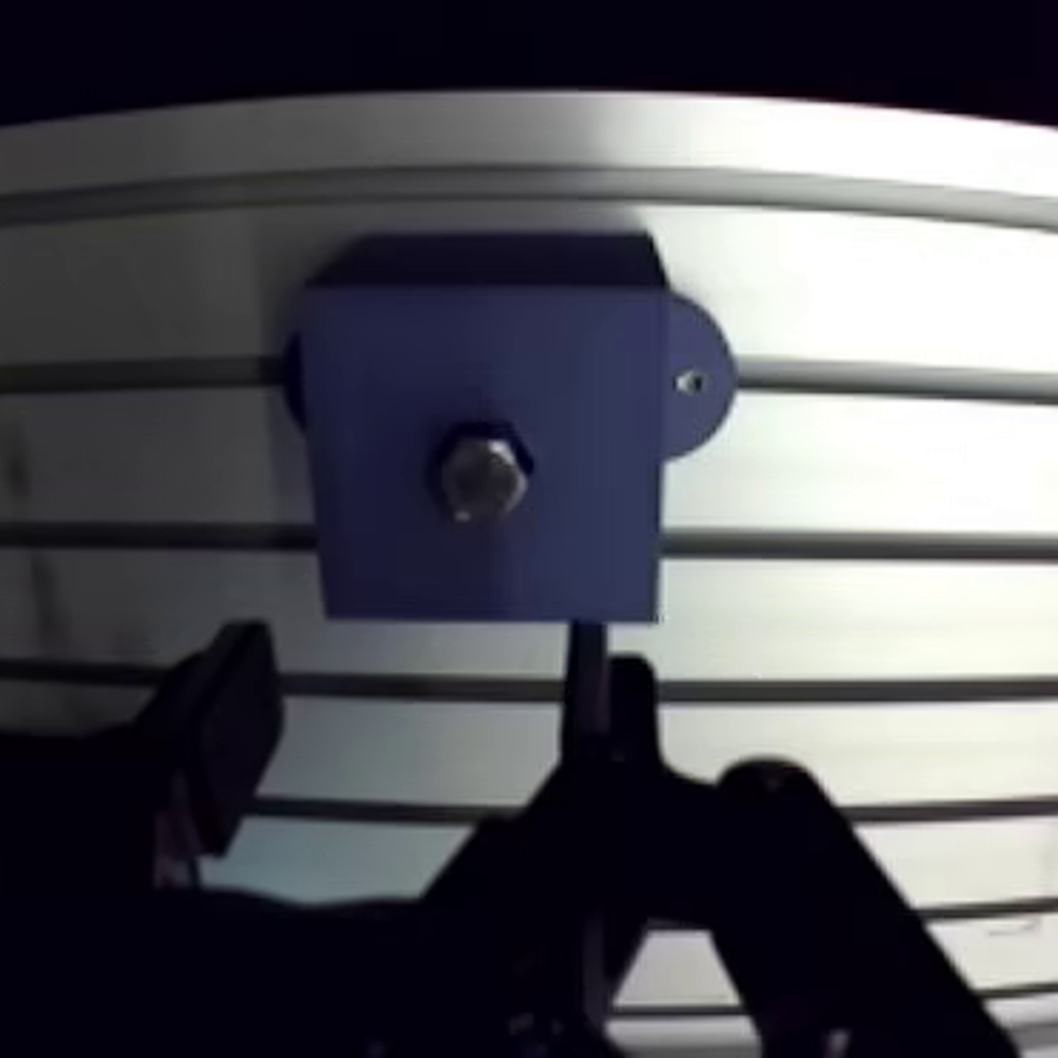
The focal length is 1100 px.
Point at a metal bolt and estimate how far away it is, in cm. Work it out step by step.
Position in the image: (480, 460)
Endpoints: (483, 429), (483, 523)
Apparent size = 523 - 429 = 94 px
True size: about 1.9 cm
Depth = focal length * true size / apparent size = 1100 * 1.9 / 94 = 22.2 cm
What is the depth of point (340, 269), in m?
0.228
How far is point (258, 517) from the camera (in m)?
0.304
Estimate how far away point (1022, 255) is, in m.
0.273
